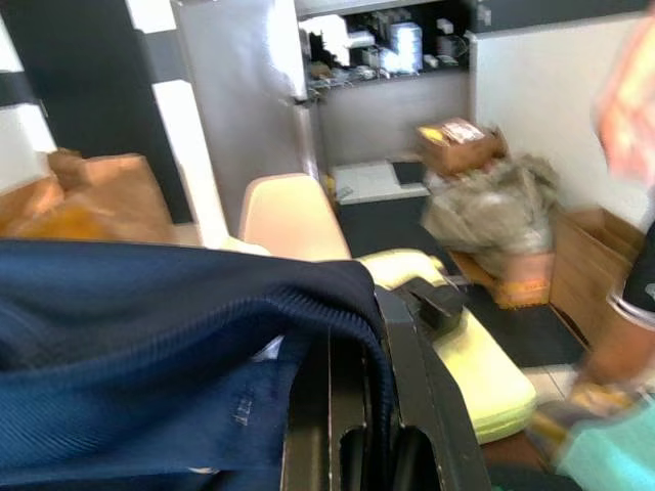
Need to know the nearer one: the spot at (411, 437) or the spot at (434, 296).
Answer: It's the spot at (411, 437).
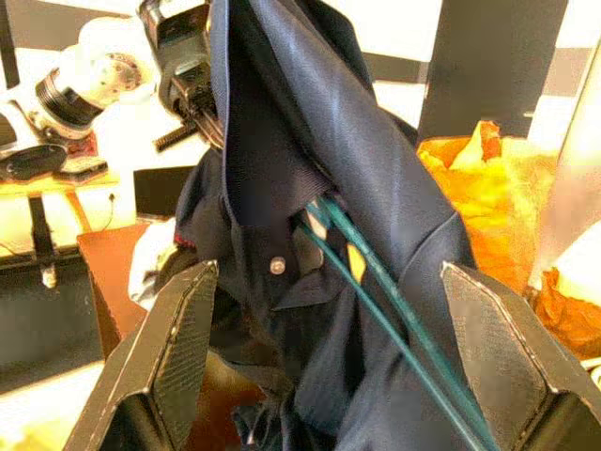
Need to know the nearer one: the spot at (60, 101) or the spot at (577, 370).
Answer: It's the spot at (577, 370).
